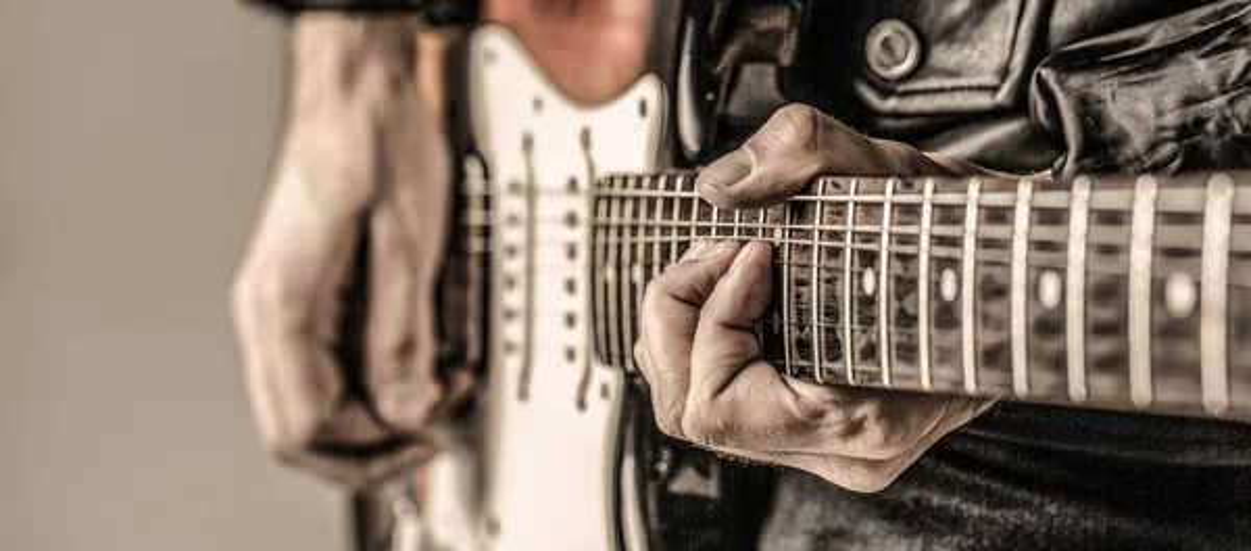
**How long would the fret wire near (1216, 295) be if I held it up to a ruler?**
It comes to about 0.050 m.

